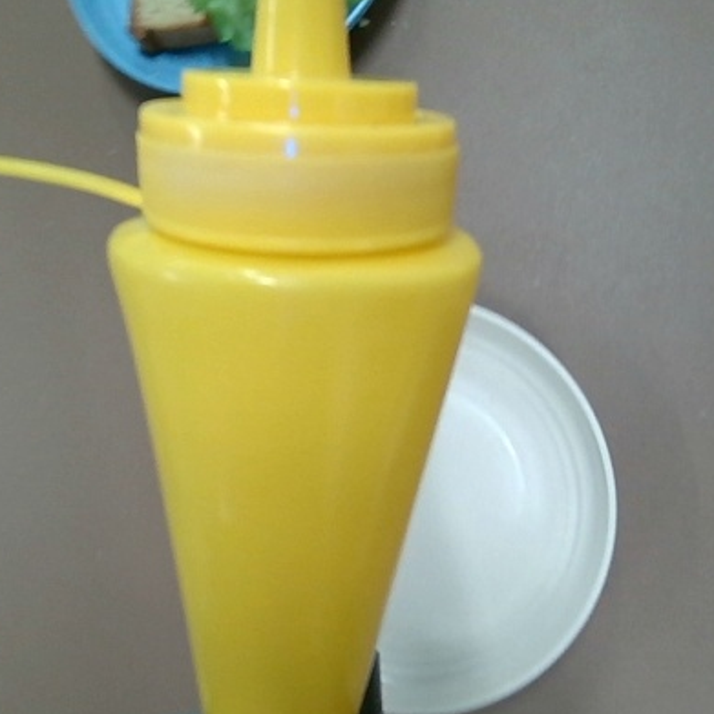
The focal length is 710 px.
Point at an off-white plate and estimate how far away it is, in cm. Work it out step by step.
Pixel: (512, 526)
Edges: (462, 711), (560, 365)
Span in pixels = √((560 − 462)² + (711 − 365)²) = 360 px
Real span ≈ 16.5 cm
Distance = focal length × real span / span in pixels = 710 × 16.5 / 360 = 32.5 cm
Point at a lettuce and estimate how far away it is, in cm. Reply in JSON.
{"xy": [232, 28], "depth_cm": 35.2}
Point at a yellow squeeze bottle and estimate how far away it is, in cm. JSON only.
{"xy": [298, 271], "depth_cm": 6.1}
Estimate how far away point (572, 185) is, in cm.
34.1
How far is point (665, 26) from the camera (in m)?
0.332
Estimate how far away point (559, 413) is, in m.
0.326
